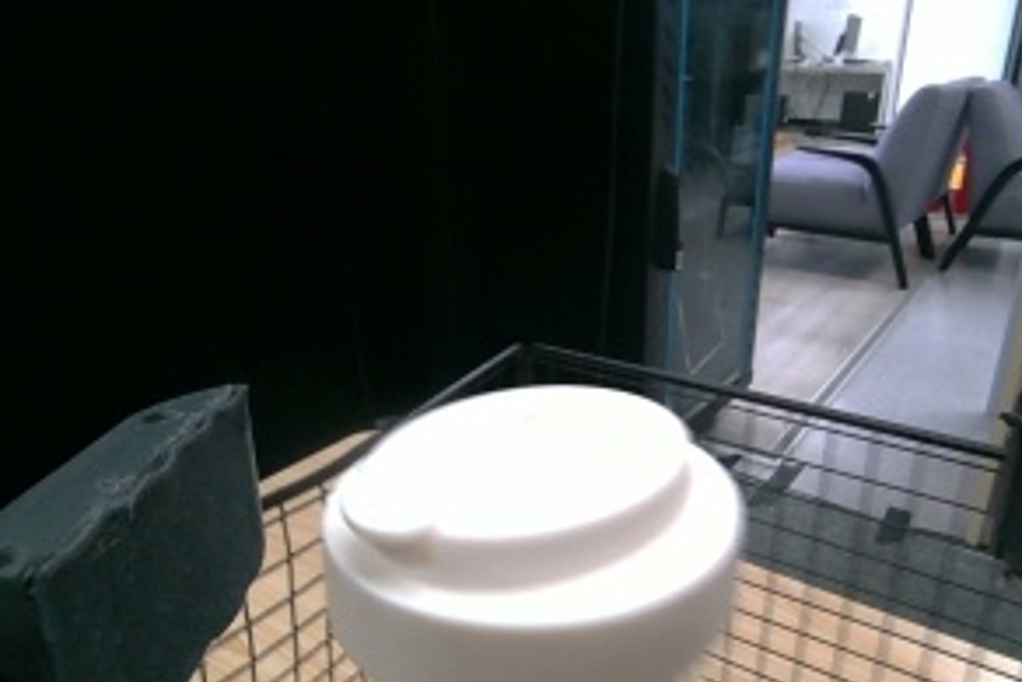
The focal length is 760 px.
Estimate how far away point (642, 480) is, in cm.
14.3
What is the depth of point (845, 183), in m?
3.04
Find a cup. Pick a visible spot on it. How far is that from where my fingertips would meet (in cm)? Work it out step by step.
Where the fingertips would meet: at (622, 407), depth ≈ 11.2 cm
Cup: at (537, 550), depth ≈ 12.8 cm
Ahead = object depth - fingertip depth = 12.8 - 11.2 = 1.6 cm
Right of the fingertips ≈ -1.3 cm
Down from the fingertips ≈ 2.5 cm
Distance = sqrt(ahead^2 + right^2 + down^2) = sqrt(1.6^2 + (-1.3)^2 + 2.5^2) = 3.2 cm
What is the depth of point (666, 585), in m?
0.13
